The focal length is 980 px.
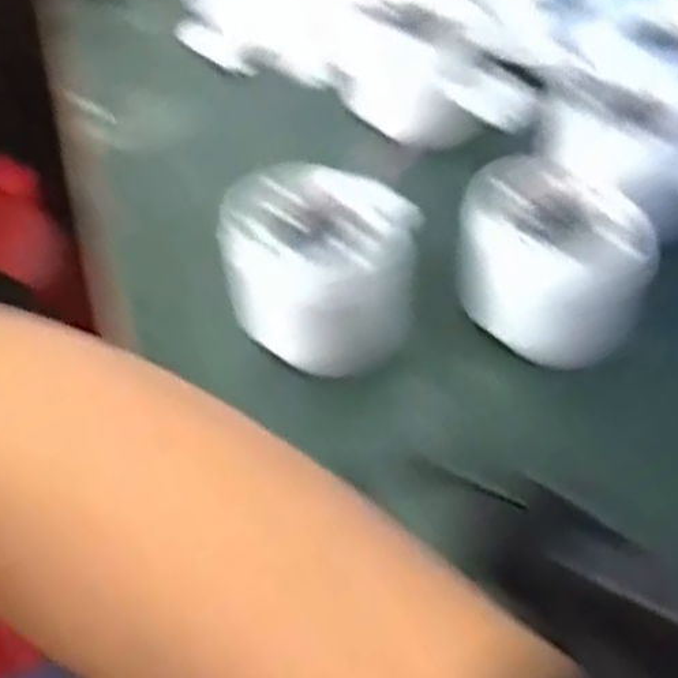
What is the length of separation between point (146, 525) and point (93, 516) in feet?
0.035

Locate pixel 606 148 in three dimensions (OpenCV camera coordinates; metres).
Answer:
(0.111, -0.079, 0.407)

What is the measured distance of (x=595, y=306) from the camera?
14.24 inches

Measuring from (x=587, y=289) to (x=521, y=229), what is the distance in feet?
0.108

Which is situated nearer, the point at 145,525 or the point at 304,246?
the point at 145,525

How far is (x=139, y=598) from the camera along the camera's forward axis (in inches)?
7.68

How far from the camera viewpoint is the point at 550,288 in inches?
14.33

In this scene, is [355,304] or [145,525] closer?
[145,525]

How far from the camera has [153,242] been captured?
1.536ft

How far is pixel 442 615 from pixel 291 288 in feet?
0.623

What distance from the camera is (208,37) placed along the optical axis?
52.2cm

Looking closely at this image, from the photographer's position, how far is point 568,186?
379 mm

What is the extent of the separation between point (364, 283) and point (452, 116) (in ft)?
0.537

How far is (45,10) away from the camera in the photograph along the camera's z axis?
1.792ft

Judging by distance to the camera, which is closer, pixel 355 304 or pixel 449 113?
pixel 355 304

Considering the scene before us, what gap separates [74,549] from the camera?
0.634 ft

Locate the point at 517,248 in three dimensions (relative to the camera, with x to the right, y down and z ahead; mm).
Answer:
(67, -34, 367)

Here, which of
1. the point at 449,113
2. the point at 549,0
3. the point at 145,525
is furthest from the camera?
the point at 549,0

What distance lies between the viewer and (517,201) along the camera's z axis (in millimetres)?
371

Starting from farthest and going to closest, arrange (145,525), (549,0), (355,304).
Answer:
(549,0), (355,304), (145,525)

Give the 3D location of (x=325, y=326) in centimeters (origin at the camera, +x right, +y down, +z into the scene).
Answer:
(-0.5, -0.4, 35.7)

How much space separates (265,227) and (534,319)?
108mm
